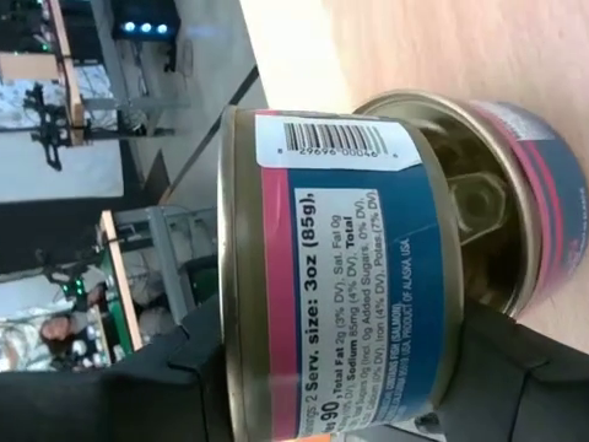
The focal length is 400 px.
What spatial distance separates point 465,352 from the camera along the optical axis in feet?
0.240

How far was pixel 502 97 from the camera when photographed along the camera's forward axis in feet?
0.446

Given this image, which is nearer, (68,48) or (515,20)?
(515,20)

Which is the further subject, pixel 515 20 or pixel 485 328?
pixel 515 20

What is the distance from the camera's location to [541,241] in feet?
0.326

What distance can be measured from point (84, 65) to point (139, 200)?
1271 millimetres

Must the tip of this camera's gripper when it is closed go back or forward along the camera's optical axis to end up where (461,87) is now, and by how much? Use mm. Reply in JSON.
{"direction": "forward", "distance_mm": 38}

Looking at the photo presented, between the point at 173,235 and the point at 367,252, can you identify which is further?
the point at 173,235

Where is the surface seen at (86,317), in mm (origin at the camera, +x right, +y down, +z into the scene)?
(-1426, 660, 2697)

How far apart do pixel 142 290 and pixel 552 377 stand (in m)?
3.054

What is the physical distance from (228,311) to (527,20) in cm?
13.0

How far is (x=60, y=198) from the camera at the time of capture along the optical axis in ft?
11.877

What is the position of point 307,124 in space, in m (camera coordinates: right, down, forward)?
(0.003, -0.020, 0.084)

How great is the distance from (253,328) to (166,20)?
12.385ft

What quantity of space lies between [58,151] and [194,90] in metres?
1.497

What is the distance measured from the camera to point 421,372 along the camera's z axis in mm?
76

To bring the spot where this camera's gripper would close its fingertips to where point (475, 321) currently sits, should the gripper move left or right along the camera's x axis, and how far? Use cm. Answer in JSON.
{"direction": "right", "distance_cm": 2.4}

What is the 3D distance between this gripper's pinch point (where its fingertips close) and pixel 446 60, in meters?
0.103

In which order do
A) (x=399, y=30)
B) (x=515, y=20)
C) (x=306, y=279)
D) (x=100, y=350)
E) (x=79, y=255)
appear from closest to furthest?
(x=306, y=279) < (x=515, y=20) < (x=399, y=30) < (x=100, y=350) < (x=79, y=255)

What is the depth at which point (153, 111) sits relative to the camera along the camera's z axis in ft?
11.183

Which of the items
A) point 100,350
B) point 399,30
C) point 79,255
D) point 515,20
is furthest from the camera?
point 79,255

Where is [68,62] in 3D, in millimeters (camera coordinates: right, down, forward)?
(-1706, -1196, 2973)

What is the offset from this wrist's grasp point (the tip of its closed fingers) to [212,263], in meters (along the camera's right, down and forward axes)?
(-0.551, 0.260, 2.517)

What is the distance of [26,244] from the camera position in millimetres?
3506

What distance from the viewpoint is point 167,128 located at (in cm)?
370.0

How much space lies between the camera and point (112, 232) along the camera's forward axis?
2475 millimetres
